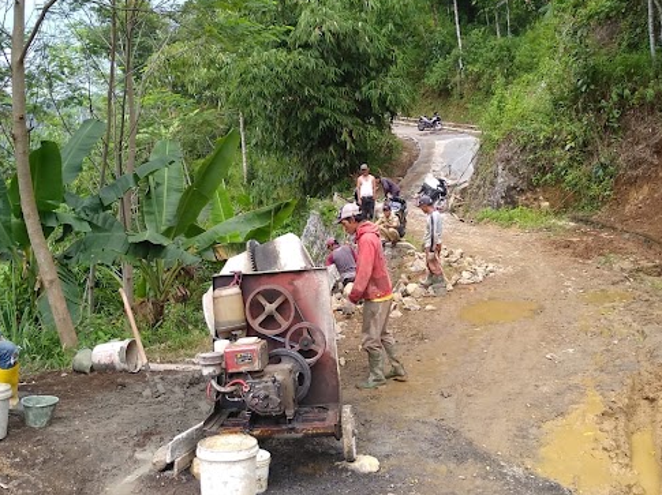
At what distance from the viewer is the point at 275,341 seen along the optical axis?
5.42 metres

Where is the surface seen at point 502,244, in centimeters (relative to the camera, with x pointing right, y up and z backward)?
(315, 6, -1427)

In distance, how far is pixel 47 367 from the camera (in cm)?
798

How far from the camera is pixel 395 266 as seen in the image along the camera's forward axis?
12.5 meters

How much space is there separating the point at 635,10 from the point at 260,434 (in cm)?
1612

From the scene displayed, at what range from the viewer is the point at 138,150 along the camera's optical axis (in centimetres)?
1722

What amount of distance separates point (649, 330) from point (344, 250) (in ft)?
12.6

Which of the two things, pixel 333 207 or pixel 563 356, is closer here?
pixel 563 356

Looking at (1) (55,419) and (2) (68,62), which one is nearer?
(1) (55,419)

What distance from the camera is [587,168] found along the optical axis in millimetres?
17043

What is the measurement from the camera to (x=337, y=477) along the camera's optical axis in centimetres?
525

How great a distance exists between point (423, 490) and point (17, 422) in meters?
3.27

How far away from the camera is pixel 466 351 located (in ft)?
28.3

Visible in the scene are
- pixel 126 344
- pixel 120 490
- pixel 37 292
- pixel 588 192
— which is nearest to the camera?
pixel 120 490

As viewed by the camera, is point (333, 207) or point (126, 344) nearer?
point (126, 344)

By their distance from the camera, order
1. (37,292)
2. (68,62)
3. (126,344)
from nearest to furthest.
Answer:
1. (126,344)
2. (37,292)
3. (68,62)

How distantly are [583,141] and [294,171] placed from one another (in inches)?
277

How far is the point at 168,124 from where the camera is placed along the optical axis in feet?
61.9

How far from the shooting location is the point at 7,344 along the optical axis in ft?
18.7

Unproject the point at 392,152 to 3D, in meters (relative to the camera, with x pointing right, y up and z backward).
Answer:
(1.91, 2.99, -24.04)

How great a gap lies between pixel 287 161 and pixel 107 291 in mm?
9538

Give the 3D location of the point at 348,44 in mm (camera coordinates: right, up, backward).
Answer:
(409, 4708, -17692)

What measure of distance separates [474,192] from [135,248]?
12.5m
